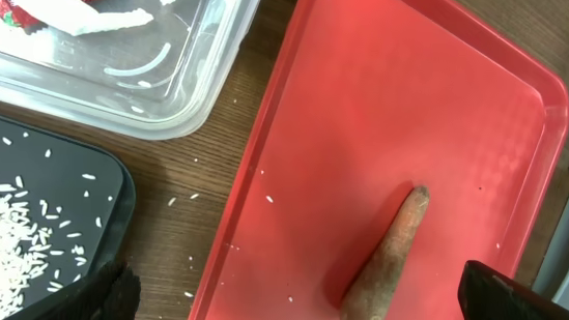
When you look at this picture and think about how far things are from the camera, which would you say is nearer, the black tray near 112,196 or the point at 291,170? the black tray near 112,196
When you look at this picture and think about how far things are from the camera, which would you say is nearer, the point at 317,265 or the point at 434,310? the point at 317,265
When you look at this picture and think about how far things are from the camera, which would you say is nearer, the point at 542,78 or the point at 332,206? the point at 332,206
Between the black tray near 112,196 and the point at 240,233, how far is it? about 85 mm
